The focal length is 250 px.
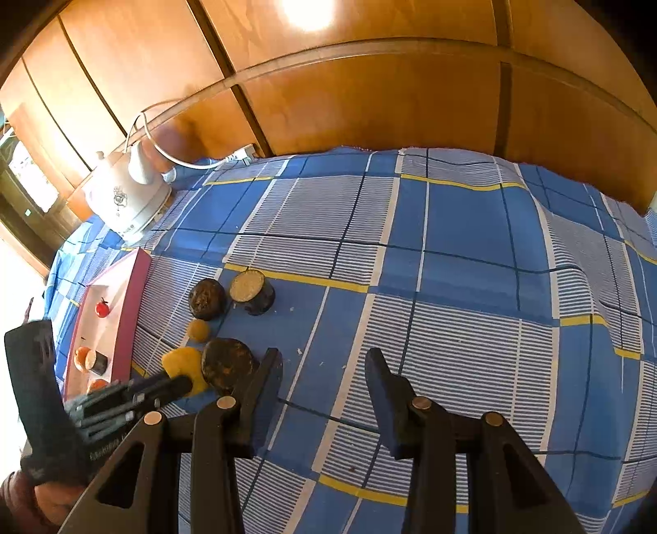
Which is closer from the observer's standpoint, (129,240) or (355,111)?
(355,111)

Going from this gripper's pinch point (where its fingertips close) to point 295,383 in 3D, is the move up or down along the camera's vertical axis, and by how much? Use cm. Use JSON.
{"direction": "down", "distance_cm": 3.8}

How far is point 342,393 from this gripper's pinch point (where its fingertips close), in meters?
0.061

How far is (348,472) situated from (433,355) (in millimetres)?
104

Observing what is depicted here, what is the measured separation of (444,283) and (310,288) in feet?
0.384

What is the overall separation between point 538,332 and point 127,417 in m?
0.305

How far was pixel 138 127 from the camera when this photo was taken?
14.99 inches

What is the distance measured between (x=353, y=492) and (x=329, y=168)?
0.350 meters

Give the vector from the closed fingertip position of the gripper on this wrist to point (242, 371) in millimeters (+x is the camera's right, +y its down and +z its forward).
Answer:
(-63, 29, 50)

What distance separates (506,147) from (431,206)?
183 mm

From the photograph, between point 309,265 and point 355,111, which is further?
point 355,111

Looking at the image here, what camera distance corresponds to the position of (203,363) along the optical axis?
178 mm

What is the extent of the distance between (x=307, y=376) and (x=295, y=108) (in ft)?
1.181

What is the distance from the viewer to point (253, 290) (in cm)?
21.2

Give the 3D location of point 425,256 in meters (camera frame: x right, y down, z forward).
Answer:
(0.090, -0.027, 0.211)

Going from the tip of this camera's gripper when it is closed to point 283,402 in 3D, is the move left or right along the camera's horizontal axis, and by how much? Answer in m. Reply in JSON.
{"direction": "left", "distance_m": 0.032}

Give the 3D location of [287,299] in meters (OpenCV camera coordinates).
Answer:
(-0.033, 0.012, 0.227)

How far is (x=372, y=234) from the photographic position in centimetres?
23.8

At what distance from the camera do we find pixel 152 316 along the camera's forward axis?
26.1cm

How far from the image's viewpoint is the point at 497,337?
15.8cm

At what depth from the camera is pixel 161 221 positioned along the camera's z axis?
0.382m

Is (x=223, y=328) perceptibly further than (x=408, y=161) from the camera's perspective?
No

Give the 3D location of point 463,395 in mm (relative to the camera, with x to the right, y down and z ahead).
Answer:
(99, 77, 146)

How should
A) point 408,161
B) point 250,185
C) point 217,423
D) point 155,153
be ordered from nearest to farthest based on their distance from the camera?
1. point 217,423
2. point 408,161
3. point 250,185
4. point 155,153

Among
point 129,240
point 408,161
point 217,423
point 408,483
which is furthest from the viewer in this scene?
point 129,240

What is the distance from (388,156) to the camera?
29.0cm

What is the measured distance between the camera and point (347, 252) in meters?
0.235
